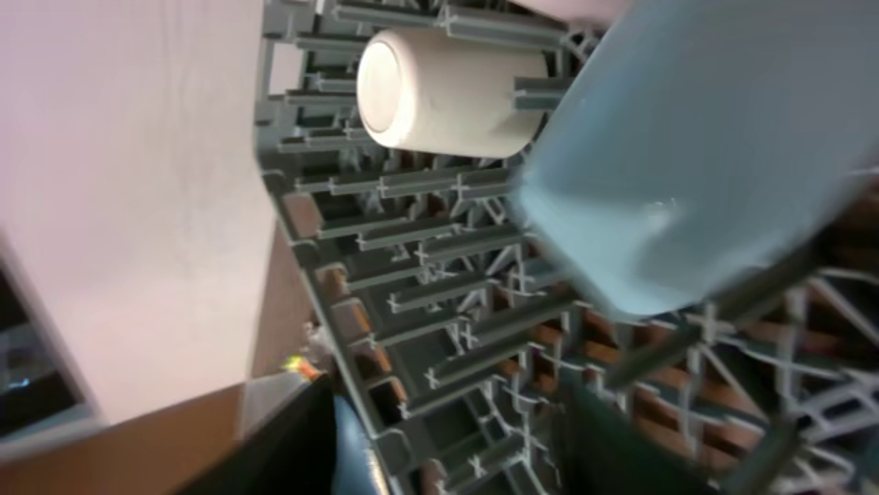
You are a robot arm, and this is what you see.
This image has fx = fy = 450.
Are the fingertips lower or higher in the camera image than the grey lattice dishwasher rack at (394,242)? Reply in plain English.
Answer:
The fingertips are lower in the camera image.
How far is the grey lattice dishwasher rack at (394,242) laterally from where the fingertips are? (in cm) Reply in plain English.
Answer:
Lining my fingers up with the grey lattice dishwasher rack at (394,242) takes a sideways move of 3.1 centimeters to the left.
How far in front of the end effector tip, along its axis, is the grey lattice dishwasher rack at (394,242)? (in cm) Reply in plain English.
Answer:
The remaining forward travel before the fingers are even with the grey lattice dishwasher rack at (394,242) is 22.2 centimeters.
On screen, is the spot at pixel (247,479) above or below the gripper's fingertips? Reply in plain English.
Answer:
In the photo, the spot at pixel (247,479) is below the gripper's fingertips.
